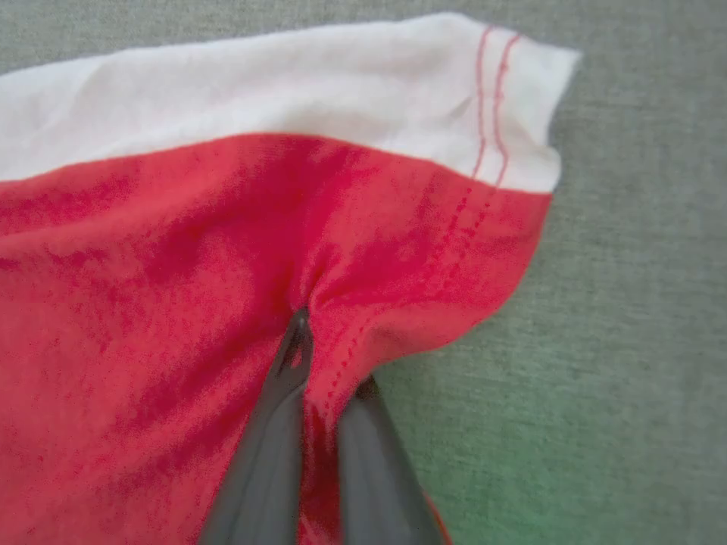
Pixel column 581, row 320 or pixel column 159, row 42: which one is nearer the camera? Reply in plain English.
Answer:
Looking at pixel column 581, row 320 and pixel column 159, row 42, the camera sits closer to pixel column 581, row 320.
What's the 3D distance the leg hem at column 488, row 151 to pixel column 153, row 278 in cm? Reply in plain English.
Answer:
As the crow flies, the leg hem at column 488, row 151 to pixel column 153, row 278 is 9.5 cm.
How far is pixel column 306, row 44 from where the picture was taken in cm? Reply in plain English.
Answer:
The z-distance from the camera to pixel column 306, row 44 is 10.0 cm.
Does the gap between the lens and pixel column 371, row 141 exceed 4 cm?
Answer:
yep
